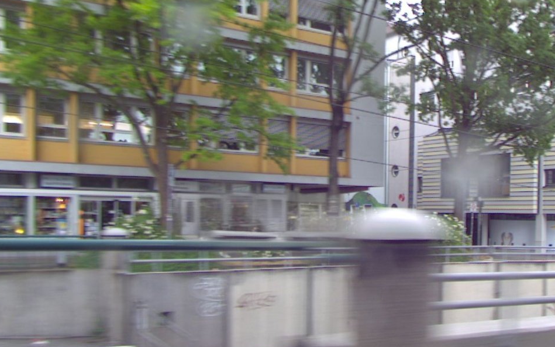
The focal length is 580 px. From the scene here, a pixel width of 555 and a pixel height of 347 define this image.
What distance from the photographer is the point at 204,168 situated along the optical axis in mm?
28609

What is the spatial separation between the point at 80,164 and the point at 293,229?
35.9ft

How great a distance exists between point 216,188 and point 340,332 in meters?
17.6

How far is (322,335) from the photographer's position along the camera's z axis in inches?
519

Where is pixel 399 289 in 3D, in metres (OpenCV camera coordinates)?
(0.55, 0.51, 2.54)

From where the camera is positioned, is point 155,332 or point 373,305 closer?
point 373,305

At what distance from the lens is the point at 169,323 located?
35.7ft

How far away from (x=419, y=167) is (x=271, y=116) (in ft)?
68.9

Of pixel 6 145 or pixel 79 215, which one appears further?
pixel 79 215

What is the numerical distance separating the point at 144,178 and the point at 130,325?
1737 cm

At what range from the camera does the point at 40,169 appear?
88.7 ft

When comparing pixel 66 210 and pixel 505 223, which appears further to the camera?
pixel 505 223

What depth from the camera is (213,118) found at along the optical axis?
79.7 feet

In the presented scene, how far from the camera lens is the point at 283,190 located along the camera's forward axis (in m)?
31.0

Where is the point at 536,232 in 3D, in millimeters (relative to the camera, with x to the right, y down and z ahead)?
(17616, 3754, 37107)

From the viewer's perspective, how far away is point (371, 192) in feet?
175

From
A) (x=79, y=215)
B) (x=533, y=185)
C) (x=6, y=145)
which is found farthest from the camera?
(x=533, y=185)

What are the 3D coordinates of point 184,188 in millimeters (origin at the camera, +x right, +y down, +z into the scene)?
(-4420, 761, 29085)

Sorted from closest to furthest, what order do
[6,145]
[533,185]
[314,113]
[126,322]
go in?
[126,322] → [6,145] → [314,113] → [533,185]

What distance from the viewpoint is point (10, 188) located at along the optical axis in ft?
84.8

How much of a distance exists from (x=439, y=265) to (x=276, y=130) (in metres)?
22.4

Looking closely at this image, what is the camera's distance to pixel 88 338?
1197 cm

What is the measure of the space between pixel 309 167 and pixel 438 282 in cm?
2897
